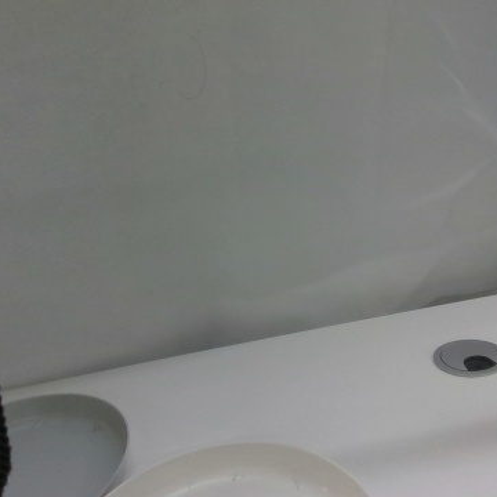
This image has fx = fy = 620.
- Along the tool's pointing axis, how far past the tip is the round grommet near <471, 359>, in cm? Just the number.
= 35.7
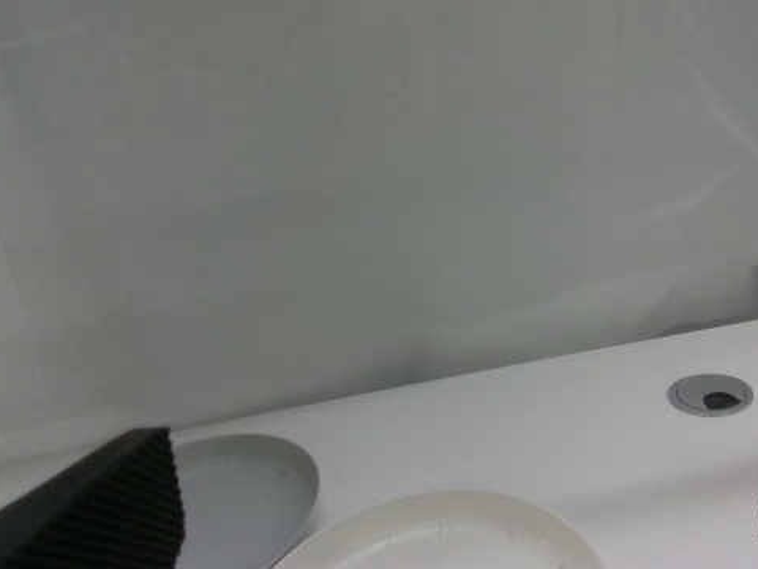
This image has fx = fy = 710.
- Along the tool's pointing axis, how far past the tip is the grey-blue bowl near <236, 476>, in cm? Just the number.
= 33.3
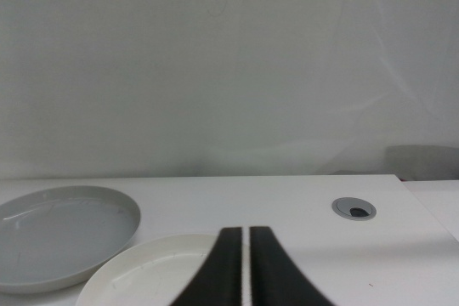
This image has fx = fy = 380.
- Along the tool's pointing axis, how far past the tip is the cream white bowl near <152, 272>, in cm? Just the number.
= 22.2
